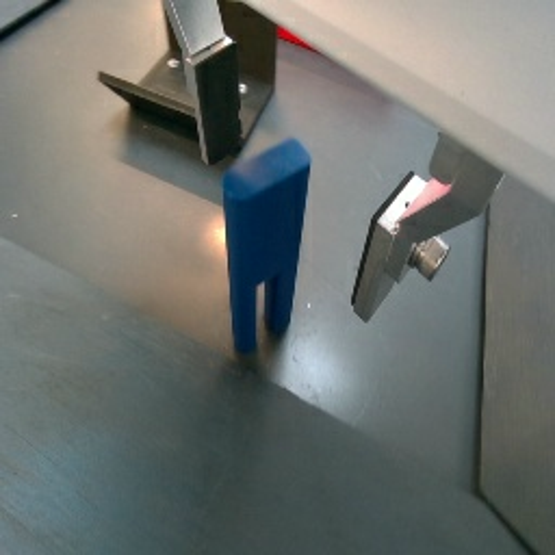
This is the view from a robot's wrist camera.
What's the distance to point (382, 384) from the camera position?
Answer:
0.207 meters
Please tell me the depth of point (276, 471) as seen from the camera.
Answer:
0.134 meters
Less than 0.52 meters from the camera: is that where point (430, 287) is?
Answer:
Yes
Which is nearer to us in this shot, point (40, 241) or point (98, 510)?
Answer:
Point (98, 510)
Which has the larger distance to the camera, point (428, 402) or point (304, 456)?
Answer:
Point (428, 402)
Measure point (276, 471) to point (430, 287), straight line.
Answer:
0.164 meters
